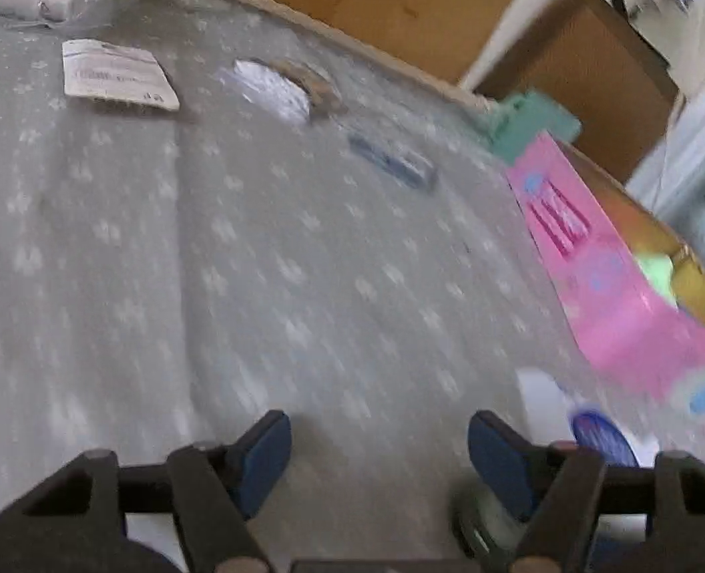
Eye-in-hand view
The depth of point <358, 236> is 261 millimeters.
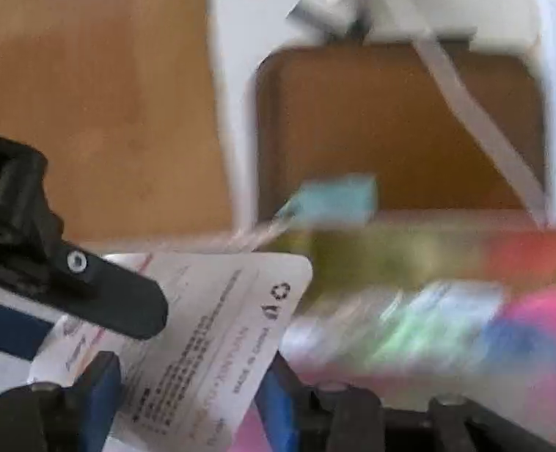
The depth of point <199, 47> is 564 millimeters.
